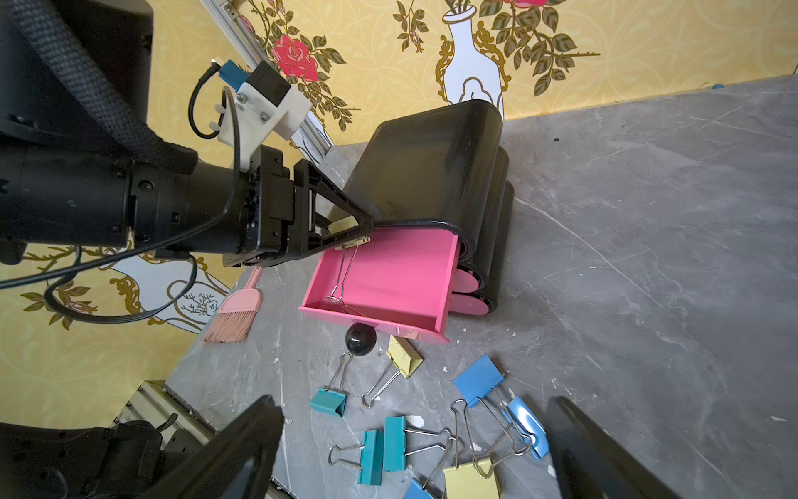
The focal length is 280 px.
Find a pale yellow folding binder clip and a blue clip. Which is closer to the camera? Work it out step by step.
Pale yellow folding binder clip: at (403, 354), depth ~ 38.0 cm
Blue clip: at (478, 380), depth ~ 32.8 cm
Depths: 32.8 < 38.0
Closer to the camera: blue clip
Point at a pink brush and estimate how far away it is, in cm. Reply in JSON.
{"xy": [231, 324], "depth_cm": 57.6}
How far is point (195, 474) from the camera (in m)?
0.063
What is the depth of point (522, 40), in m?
0.524
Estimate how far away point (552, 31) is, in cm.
49.7
